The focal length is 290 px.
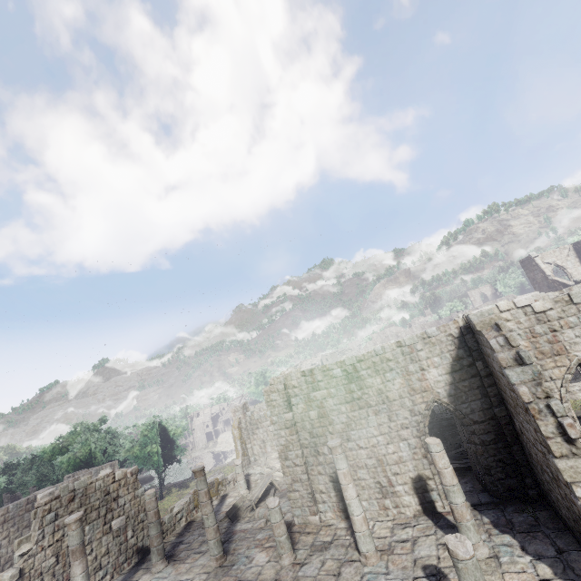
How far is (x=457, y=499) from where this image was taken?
9.28 meters

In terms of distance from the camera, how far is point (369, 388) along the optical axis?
13.8m

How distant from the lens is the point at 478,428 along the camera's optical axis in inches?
463

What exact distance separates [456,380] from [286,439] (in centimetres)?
846

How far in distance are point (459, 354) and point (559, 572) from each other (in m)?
6.69

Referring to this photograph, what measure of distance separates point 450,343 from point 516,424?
11.8ft

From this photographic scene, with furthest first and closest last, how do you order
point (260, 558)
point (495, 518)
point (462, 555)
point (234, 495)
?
point (234, 495) → point (260, 558) → point (495, 518) → point (462, 555)

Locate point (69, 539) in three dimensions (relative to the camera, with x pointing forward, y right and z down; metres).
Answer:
(11.44, -8.70, 9.81)

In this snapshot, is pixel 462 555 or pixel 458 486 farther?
pixel 458 486

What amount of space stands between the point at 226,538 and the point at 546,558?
13.5 meters

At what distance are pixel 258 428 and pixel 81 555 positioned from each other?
15.9 meters

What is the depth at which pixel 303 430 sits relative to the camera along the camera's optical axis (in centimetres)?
1469

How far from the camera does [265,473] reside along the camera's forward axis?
22.4 m

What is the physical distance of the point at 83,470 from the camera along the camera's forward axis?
28.3m

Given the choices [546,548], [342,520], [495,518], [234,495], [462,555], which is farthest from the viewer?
[234,495]

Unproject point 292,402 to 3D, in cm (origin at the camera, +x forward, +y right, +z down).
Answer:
(1511, 12, 583)

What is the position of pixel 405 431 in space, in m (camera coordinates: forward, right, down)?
(12.88, 5.09, 6.26)

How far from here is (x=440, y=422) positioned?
20500 millimetres

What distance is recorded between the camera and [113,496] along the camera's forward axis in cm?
1547

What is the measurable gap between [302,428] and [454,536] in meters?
8.64

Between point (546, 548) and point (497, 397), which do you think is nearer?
point (546, 548)

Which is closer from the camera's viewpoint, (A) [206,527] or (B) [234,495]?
(A) [206,527]

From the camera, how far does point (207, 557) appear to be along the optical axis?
534 inches
